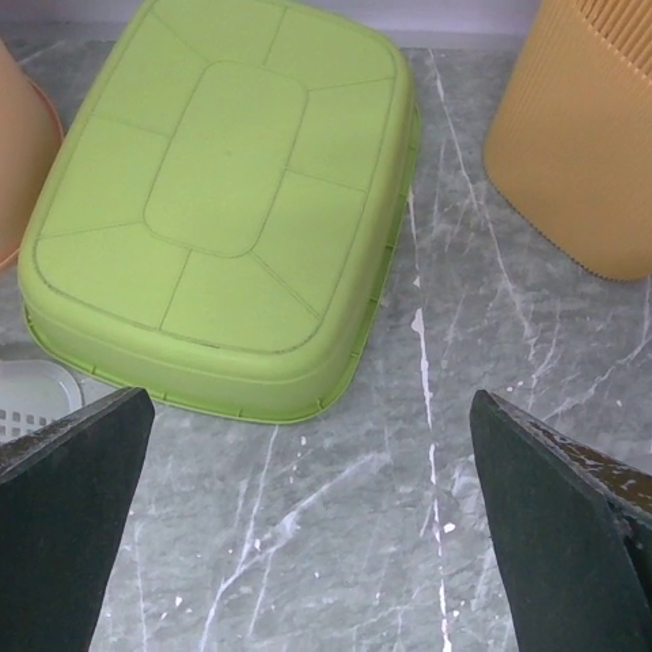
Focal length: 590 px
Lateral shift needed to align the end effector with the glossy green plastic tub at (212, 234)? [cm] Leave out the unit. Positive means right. -8.2
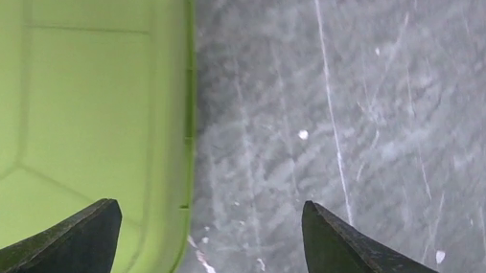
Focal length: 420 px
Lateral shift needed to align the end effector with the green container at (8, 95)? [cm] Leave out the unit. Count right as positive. -10.5
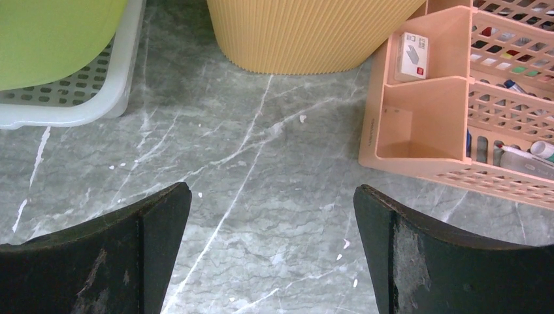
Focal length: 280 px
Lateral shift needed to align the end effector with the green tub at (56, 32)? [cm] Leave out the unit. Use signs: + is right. -11.5
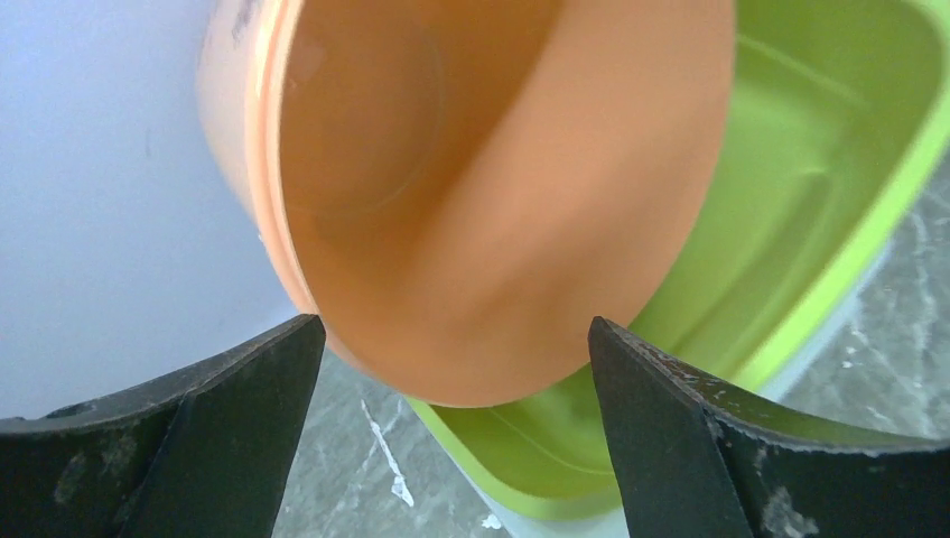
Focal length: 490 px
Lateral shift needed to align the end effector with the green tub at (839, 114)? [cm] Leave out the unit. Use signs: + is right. 17.5
